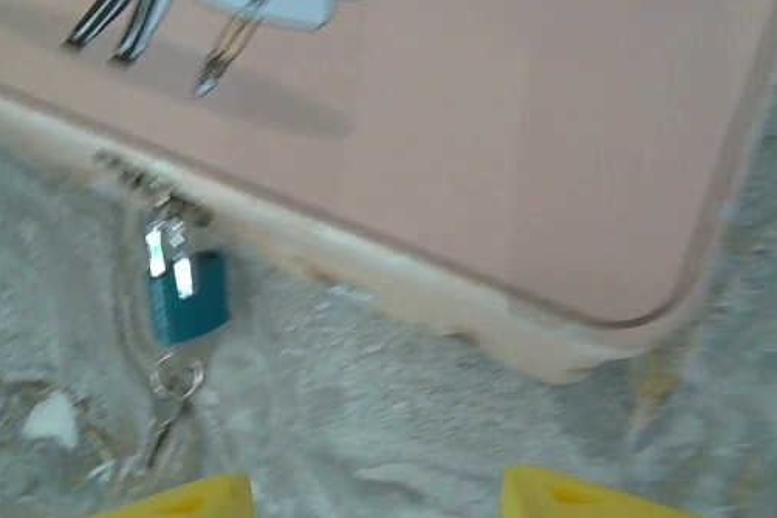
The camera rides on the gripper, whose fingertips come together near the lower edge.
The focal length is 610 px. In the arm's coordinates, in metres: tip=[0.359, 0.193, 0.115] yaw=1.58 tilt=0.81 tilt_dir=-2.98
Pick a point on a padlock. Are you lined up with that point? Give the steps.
Padlock: pixel (188, 294)
Going straight down, the gripper lands at: (428, 496)
Error right in the image ≈ -0.069 m
Error up in the image ≈ 0.061 m
Image right, in the arm's axes = (cos(yaw), sin(yaw)) = (cos(1.58), sin(1.58)) = (-0.009, 1.000)
Image up, in the arm's axes = (-sin(yaw), cos(yaw)) = (-1.000, -0.009)
Move = error right · image right + error up · image up = -0.069 · (-0.009, 1.000) + 0.061 · (-1.000, -0.009) = (-0.060, -0.070) m
Goal = tip + move = (0.359, 0.193) + (-0.060, -0.070) = (0.299, 0.123) m
Distance to move = √((-0.060)² + (-0.070)²) = 0.092 m
Lined up (within 0.02 m)? 0.092 ≥ 0.02, so no
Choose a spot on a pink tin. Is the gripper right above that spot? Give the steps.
Pink tin: pixel (522, 130)
Going straight down, the gripper lands at: (428, 496)
Error right in the image ≈ 0.030 m
Error up in the image ≈ 0.070 m
Image right, in the arm's axes = (cos(yaw), sin(yaw)) = (cos(1.58), sin(1.58)) = (-0.009, 1.000)
Image up, in the arm's axes = (-sin(yaw), cos(yaw)) = (-1.000, -0.009)
Move = error right · image right + error up · image up = 0.030 · (-0.009, 1.000) + 0.070 · (-1.000, -0.009) = (-0.070, 0.029) m
Goal = tip + move = (0.359, 0.193) + (-0.070, 0.029) = (0.289, 0.222) m
Distance to move = √((-0.070)² + 0.029²) = 0.076 m
Lined up (within 0.02 m)? 0.076 ≥ 0.02, so no
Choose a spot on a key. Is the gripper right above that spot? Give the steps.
Key: pixel (172, 398)
Going straight down, the gripper lands at: (428, 496)
Error right in the image ≈ -0.085 m
Error up in the image ≈ 0.033 m
Image right, in the arm's axes = (cos(yaw), sin(yaw)) = (cos(1.58), sin(1.58)) = (-0.009, 1.000)
Image up, in the arm's axes = (-sin(yaw), cos(yaw)) = (-1.000, -0.009)
Move = error right · image right + error up · image up = -0.085 · (-0.009, 1.000) + 0.033 · (-1.000, -0.009) = (-0.032, -0.085) m
Goal = tip + move = (0.359, 0.193) + (-0.032, -0.085) = (0.327, 0.108) m
Distance to move = √((-0.032)² + (-0.085)²) = 0.091 m
Lined up (within 0.02 m)? 0.091 ≥ 0.02, so no
